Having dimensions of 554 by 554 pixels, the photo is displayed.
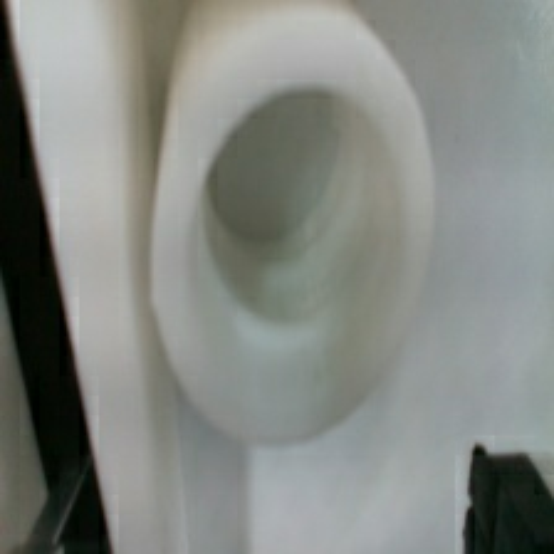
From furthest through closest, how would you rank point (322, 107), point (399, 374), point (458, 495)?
point (458, 495) → point (399, 374) → point (322, 107)

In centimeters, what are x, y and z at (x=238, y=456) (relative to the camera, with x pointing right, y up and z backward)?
(-1.1, -2.6, -9.9)

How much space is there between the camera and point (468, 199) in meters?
0.085

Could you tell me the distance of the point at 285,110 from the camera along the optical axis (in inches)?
2.83

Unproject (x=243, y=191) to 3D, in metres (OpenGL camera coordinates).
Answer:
(-0.007, 0.009, -0.076)

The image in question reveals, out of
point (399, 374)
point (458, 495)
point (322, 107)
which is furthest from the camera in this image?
point (458, 495)

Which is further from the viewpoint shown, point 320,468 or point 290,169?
point 320,468

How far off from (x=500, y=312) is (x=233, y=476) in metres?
0.071

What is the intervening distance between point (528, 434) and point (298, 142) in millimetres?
91

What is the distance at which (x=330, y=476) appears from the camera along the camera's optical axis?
4.22 inches

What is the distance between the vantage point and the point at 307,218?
3.16 inches

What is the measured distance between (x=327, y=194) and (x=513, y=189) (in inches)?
1.67

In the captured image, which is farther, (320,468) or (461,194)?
(320,468)

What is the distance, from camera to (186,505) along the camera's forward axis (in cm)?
10.1

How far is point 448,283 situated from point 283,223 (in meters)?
0.041

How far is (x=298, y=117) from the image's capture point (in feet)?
0.238

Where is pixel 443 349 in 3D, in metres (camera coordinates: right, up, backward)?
(0.041, -0.011, -0.099)

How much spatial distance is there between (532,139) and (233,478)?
0.082 meters

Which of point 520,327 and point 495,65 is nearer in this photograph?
point 495,65

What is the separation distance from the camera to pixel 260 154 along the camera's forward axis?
74mm

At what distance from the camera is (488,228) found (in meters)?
0.089

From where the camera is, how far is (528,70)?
78mm

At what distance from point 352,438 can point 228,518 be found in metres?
0.035
